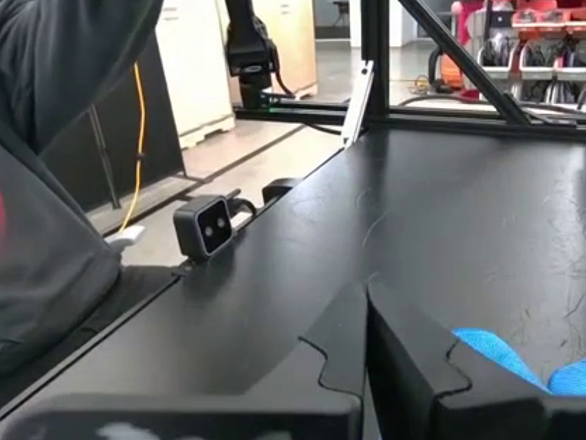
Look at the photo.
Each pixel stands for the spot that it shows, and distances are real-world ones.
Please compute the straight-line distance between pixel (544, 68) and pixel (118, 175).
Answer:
2151 mm
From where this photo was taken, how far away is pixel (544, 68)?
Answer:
1966 mm
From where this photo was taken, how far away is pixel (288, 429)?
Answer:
35 mm
